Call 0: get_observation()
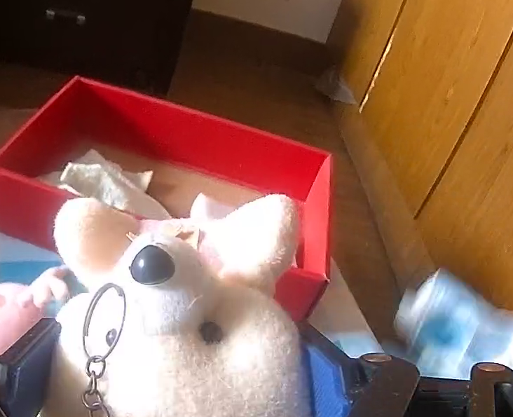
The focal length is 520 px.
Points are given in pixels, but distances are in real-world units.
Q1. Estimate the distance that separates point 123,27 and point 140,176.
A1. 27 inches

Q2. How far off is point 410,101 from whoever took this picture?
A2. 38 inches

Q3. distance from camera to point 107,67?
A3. 43 inches

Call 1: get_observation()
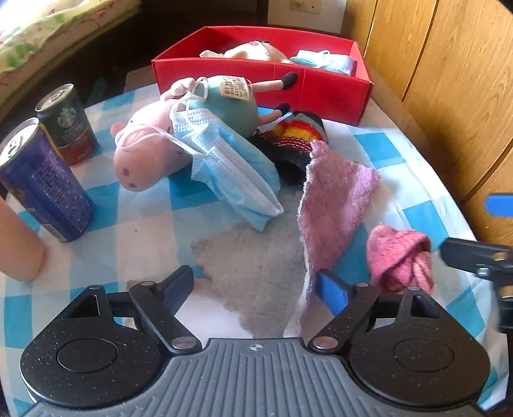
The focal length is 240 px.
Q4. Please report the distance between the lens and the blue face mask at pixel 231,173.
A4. 7 inches

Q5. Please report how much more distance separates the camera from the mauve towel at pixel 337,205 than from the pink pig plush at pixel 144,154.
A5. 1 inch

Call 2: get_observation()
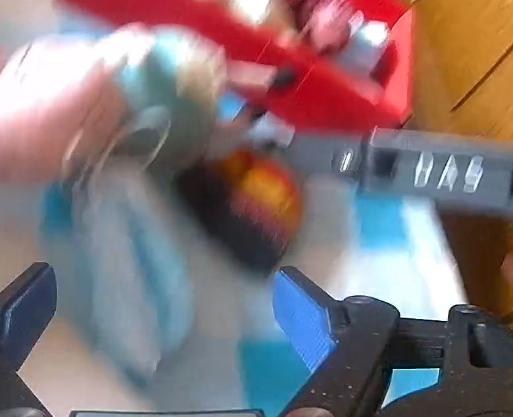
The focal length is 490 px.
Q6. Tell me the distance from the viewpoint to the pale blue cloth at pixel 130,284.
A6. 9 inches

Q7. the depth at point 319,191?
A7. 14 inches

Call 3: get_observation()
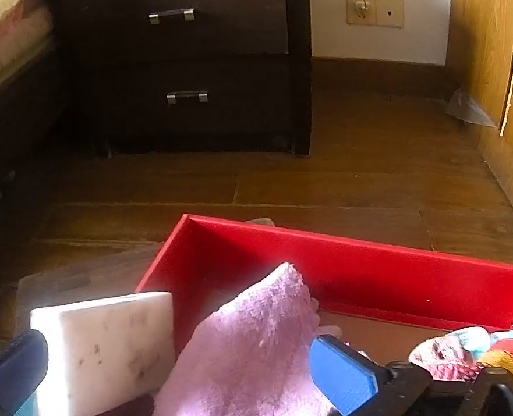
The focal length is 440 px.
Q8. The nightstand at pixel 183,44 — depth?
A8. 32 inches

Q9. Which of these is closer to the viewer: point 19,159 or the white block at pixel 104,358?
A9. the white block at pixel 104,358

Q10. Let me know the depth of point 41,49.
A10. 30 inches

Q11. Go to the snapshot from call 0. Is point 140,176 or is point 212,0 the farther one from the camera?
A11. point 212,0

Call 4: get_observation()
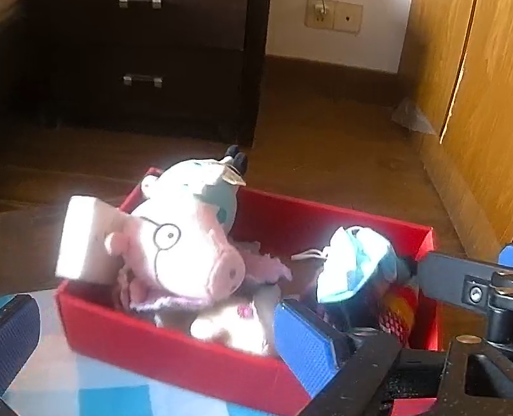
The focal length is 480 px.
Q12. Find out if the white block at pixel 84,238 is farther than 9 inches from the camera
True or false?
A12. true

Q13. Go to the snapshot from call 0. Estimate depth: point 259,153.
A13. 21 inches

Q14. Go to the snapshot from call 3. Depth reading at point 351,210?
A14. 32 inches

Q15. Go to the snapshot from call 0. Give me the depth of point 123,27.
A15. 41 inches

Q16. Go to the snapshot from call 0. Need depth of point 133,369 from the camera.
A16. 4 inches

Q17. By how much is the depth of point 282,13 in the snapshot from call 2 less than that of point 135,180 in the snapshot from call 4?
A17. 25 inches

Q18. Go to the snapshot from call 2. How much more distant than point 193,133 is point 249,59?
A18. 2 inches

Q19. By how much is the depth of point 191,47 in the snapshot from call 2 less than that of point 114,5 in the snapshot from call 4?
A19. 25 inches

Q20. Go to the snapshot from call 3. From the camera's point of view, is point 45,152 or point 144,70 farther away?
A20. point 45,152

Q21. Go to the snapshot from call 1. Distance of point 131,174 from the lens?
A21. 6 inches

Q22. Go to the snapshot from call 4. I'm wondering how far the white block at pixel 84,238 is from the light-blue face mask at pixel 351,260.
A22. 7 inches

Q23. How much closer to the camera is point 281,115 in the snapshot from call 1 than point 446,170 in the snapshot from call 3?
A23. 27 inches

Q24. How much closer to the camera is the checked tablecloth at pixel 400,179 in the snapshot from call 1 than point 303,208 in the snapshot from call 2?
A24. 4 inches

